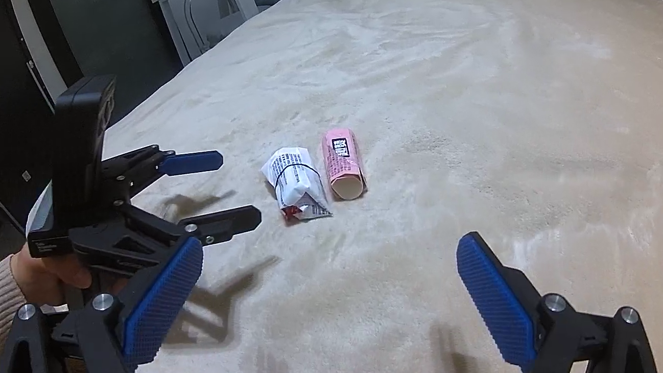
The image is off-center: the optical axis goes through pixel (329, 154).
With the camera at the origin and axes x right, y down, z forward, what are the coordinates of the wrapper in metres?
-0.024, 0.023, 0.242
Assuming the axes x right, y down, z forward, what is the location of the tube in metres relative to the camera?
0.014, 0.010, 0.259
